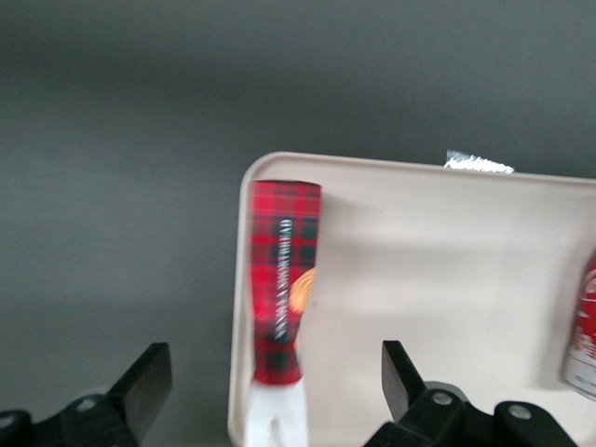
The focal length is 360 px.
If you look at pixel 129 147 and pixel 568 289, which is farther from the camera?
pixel 568 289

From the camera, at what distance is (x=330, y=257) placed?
12.30 inches

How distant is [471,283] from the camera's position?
0.33 m

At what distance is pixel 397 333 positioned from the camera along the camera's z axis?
1.067ft

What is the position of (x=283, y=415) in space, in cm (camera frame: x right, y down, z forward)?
(-1.0, 10.9, 21.0)

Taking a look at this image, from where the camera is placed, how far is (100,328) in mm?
295

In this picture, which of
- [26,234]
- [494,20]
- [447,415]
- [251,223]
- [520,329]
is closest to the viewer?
[447,415]

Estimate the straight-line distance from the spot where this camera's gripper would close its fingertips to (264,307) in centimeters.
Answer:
4.4

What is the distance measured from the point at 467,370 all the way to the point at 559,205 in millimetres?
175

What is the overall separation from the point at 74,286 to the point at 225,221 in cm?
13.3

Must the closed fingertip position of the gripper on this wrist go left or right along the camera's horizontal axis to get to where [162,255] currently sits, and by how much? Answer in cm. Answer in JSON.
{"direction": "left", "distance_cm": 10.1}

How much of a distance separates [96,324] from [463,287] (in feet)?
1.05

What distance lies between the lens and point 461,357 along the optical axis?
13.16 inches

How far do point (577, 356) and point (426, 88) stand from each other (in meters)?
0.28

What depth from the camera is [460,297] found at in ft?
1.08

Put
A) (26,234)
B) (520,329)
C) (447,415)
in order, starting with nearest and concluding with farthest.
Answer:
(447,415)
(26,234)
(520,329)

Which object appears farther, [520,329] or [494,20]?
[520,329]

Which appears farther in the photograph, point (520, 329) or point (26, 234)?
point (520, 329)

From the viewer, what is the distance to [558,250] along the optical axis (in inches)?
13.24

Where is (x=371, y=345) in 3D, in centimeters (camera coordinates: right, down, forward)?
(6.3, 10.5, 32.3)

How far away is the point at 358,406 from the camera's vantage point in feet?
1.07

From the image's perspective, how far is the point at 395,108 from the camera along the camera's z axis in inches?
12.14

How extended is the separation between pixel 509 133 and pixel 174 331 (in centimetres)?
34.0

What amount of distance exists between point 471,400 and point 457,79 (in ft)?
0.97

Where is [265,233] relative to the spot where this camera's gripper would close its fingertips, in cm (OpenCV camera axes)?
(-0.7, -5.0, 4.1)

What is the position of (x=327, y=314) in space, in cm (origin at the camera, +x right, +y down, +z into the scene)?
(2.3, 7.5, 31.7)

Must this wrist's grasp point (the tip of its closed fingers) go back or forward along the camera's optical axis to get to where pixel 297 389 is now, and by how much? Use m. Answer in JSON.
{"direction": "forward", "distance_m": 0.050}
